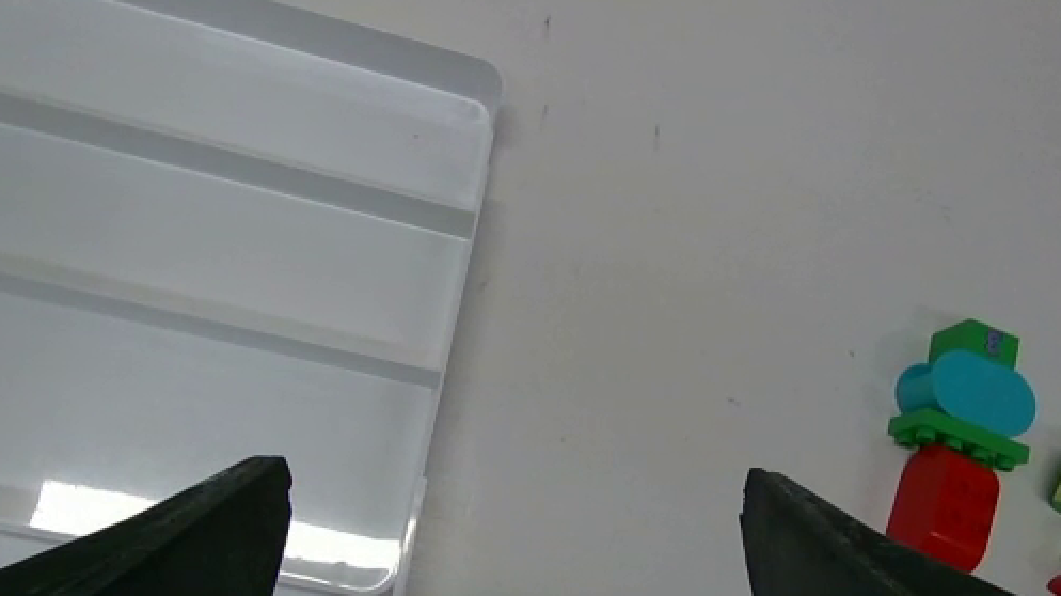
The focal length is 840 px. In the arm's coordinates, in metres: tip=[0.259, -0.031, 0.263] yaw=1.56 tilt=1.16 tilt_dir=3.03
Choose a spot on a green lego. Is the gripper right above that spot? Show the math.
Green lego: pixel (925, 426)
Going straight down, the gripper lands at: (410, 564)
Gap right in the image ≈ 0.256 m
Gap up in the image ≈ 0.074 m
Image right, in the arm's axes = (cos(yaw), sin(yaw)) = (cos(1.56), sin(1.56)) = (0.011, 1.000)
Image up, in the arm's axes = (-sin(yaw), cos(yaw)) = (-1.000, 0.011)
Move = gap right × image right + gap up × image up = 0.256 × (0.011, 1.000) + 0.074 × (-1.000, 0.011) = (-0.071, 0.257) m
New position = tip + move = (0.259, -0.031) + (-0.071, 0.257) = (0.188, 0.226) m
Distance to move = √((-0.071)² + 0.257²) = 0.267 m
Lined up (within 0.02 m)? 0.267 ≥ 0.02, so no
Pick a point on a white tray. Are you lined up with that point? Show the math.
White tray: pixel (171, 206)
Going straight down, the gripper lands at: (410, 564)
Gap right in the image ≈ -0.122 m
Gap up in the image ≈ 0.164 m
Image right, in the arm's axes = (cos(yaw), sin(yaw)) = (cos(1.56), sin(1.56)) = (0.011, 1.000)
Image up, in the arm's axes = (-sin(yaw), cos(yaw)) = (-1.000, 0.011)
Move = gap right × image right + gap up × image up = -0.122 × (0.011, 1.000) + 0.164 × (-1.000, 0.011) = (-0.165, -0.120) m
New position = tip + move = (0.259, -0.031) + (-0.165, -0.120) = (0.094, -0.151) m
Distance to move = √((-0.165)² + (-0.120)²) = 0.204 m
Lined up (within 0.02 m)? 0.204 ≥ 0.02, so no
